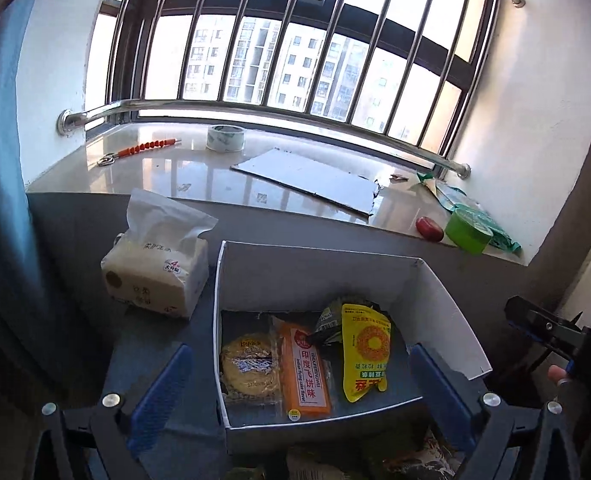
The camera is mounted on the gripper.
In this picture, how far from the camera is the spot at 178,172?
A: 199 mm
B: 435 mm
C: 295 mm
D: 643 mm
B
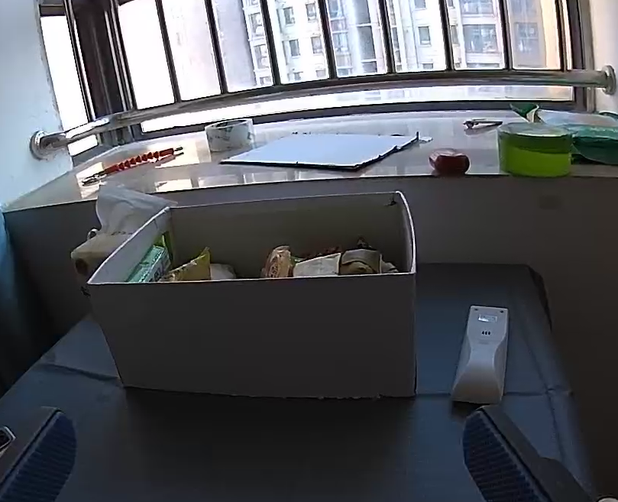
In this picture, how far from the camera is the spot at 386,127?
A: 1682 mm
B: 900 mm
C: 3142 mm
B
